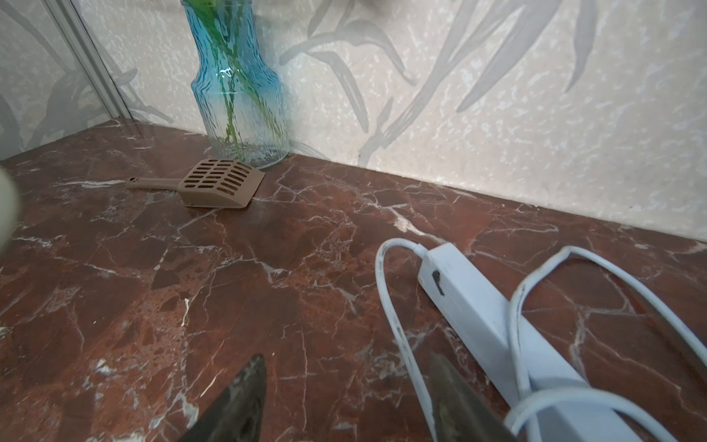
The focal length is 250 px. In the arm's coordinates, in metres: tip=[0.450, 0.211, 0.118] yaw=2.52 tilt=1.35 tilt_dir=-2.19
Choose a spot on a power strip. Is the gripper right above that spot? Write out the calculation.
Power strip: pixel (472, 306)
Where the gripper would land: (349, 440)
Error right in the image ~ 0.092 m
Error up in the image ~ 0.064 m
Image right, in the arm's axes = (cos(yaw), sin(yaw)) = (cos(2.52), sin(2.52)) = (-0.813, 0.582)
Image up, in the arm's axes = (-sin(yaw), cos(yaw)) = (-0.582, -0.813)
Move = error right * image right + error up * image up = 0.092 * (-0.813, 0.582) + 0.064 * (-0.582, -0.813) = (-0.112, 0.002) m
Target = tip + move = (0.450, 0.211) + (-0.112, 0.002) = (0.338, 0.213) m
Distance to move = sqrt((-0.112)**2 + 0.002**2) = 0.112 m
Lined up (within 0.02 m)? 0.112 >= 0.02, so no
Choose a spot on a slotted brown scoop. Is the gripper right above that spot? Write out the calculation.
Slotted brown scoop: pixel (222, 183)
Where the gripper would land: (349, 440)
Error right in the image ~ -0.170 m
Error up in the image ~ 0.248 m
Image right, in the arm's axes = (cos(yaw), sin(yaw)) = (cos(2.52), sin(2.52)) = (-0.813, 0.582)
Image up, in the arm's axes = (-sin(yaw), cos(yaw)) = (-0.582, -0.813)
Move = error right * image right + error up * image up = -0.170 * (-0.813, 0.582) + 0.248 * (-0.582, -0.813) = (-0.006, -0.301) m
Target = tip + move = (0.450, 0.211) + (-0.006, -0.301) = (0.444, -0.090) m
Distance to move = sqrt((-0.006)**2 + (-0.301)**2) = 0.301 m
Lined up (within 0.02 m)? 0.301 >= 0.02, so no
